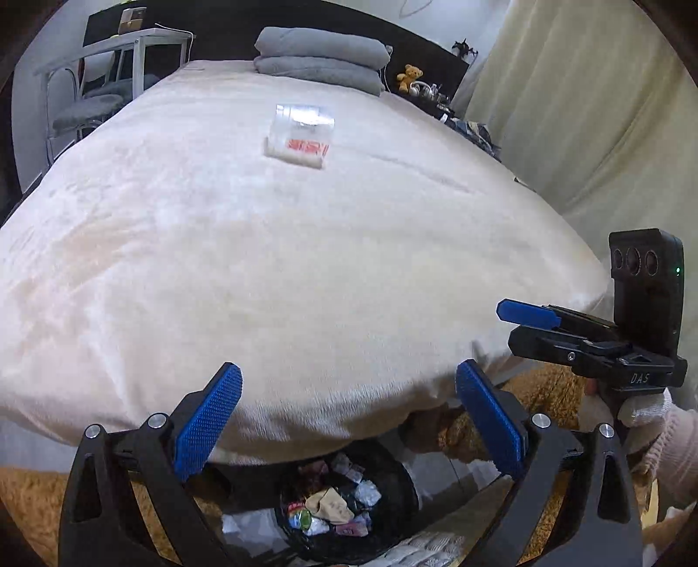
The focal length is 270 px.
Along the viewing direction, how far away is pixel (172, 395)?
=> 0.107 m
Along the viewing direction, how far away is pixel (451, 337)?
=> 0.207 m
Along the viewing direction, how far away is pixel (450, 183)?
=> 0.412 m
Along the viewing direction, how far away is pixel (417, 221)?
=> 0.285 m
